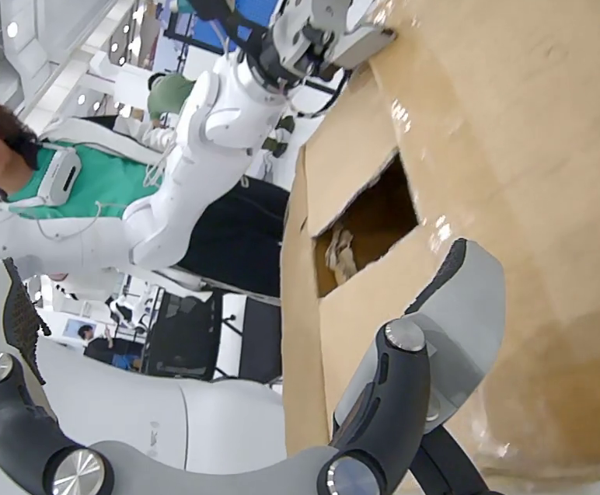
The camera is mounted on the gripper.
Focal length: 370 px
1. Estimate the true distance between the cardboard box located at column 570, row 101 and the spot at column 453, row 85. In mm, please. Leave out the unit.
67
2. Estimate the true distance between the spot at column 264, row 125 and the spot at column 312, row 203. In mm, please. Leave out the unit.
151
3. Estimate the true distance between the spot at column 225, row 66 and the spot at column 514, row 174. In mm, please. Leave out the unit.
340
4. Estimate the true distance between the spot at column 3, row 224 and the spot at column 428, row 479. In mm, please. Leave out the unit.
587
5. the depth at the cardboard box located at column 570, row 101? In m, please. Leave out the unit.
0.156
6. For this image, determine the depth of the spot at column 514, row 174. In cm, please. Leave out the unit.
17.0
